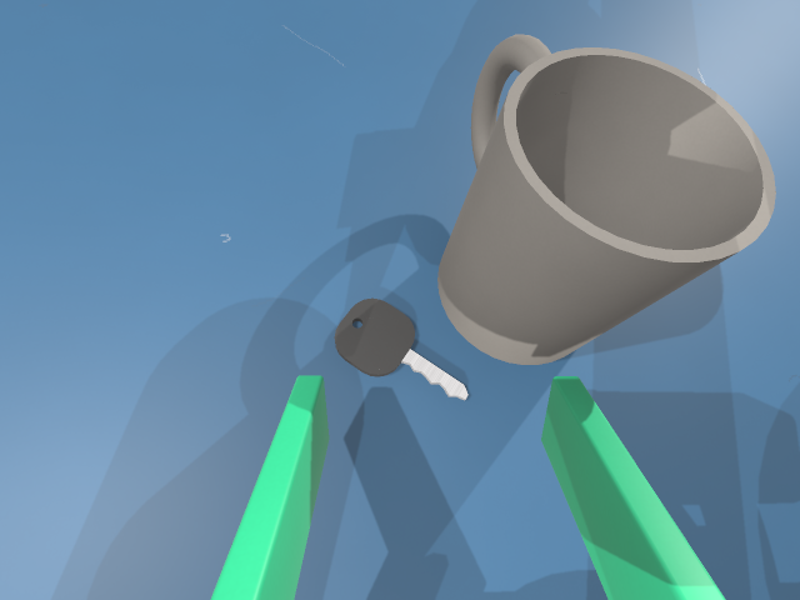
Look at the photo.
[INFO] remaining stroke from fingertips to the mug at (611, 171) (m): 0.05
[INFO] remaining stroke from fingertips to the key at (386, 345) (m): 0.04
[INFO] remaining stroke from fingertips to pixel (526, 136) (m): 0.05
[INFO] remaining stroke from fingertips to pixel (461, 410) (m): 0.02
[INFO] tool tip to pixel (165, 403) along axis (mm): 16
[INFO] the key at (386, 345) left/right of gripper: left
